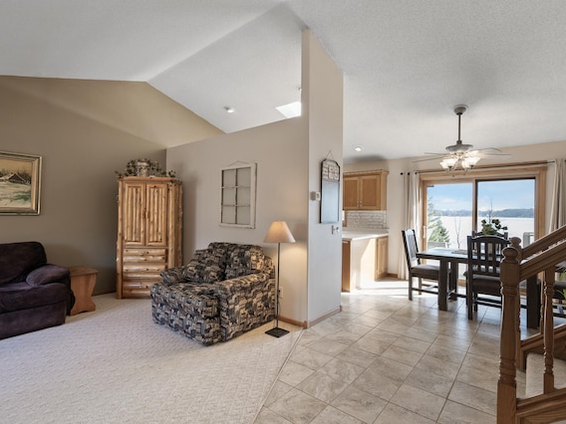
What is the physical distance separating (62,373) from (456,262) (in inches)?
178

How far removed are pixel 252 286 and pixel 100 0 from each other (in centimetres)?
306

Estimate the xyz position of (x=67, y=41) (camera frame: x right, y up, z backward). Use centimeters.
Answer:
(-233, 184, -312)

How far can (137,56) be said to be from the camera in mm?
3834

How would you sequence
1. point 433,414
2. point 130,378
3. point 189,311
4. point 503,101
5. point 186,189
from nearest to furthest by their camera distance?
point 433,414, point 130,378, point 189,311, point 503,101, point 186,189

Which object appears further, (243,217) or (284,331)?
(243,217)

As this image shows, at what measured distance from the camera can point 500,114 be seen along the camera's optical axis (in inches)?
166

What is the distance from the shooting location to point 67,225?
14.2 feet

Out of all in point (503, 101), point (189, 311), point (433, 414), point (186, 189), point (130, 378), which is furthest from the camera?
point (186, 189)

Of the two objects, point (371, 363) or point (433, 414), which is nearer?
point (433, 414)

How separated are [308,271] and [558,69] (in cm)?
347

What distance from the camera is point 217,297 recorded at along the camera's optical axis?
304cm

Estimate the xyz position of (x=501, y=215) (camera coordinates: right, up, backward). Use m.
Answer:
(3.91, -0.06, -5.31)

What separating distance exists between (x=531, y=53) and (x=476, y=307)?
299 centimetres

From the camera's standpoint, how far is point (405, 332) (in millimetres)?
3278

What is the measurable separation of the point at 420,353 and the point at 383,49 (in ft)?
10.6

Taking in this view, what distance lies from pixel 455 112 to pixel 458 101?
24 cm

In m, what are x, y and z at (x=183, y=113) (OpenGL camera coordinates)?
(-1.93, 1.91, -5.66)

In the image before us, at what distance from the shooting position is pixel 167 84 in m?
5.02

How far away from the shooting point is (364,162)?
21.4 feet

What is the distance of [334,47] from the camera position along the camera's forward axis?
3483mm

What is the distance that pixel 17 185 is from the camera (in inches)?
151
